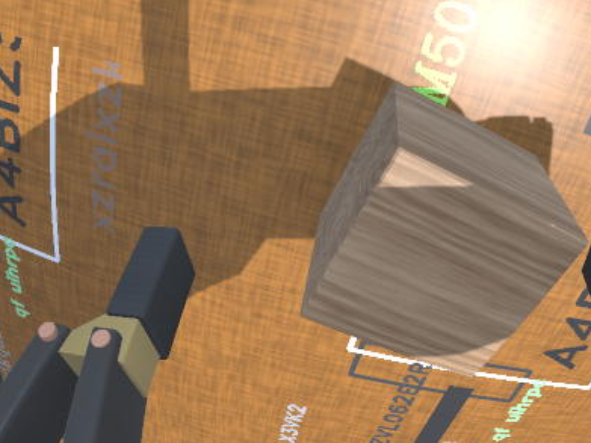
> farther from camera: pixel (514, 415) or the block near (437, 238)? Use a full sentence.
For pixel (514, 415) versus the block near (437, 238), the deeper object is pixel (514, 415).
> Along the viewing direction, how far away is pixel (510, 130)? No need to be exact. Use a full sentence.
Relative to the camera, pixel (510, 130) sits at a depth of 16 centimeters.
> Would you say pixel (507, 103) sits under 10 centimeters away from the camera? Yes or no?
no
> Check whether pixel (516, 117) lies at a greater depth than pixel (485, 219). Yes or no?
yes
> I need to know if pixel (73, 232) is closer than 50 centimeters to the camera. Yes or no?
yes
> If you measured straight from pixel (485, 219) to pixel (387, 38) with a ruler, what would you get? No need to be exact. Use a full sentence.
As the crow flies, pixel (485, 219) to pixel (387, 38) is 7 centimeters.
